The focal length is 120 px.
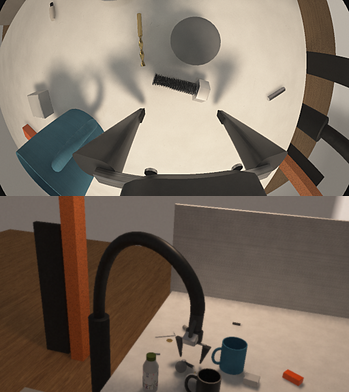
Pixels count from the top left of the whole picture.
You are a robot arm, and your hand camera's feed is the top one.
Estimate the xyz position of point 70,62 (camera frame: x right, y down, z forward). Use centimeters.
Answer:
(-12.5, -4.2, 10.4)

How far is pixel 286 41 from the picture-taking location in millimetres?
103

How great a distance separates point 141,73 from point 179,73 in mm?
38

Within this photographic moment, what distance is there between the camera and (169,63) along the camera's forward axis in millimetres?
112

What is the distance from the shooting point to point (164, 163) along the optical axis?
0.504 feet

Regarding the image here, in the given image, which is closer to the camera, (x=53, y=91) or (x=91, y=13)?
(x=91, y=13)

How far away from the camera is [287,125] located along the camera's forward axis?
0.148 m

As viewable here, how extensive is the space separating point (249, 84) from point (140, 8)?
143 millimetres

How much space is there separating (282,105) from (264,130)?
0.163 ft

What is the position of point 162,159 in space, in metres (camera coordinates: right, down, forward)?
(-0.017, 0.084, 0.151)

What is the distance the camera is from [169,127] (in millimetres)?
135

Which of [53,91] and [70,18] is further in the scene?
[53,91]

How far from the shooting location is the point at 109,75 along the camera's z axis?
11.3 centimetres

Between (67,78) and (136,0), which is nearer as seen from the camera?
(136,0)

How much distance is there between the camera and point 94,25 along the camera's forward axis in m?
0.093

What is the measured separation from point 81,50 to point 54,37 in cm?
6.2

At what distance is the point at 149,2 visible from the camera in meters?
0.091
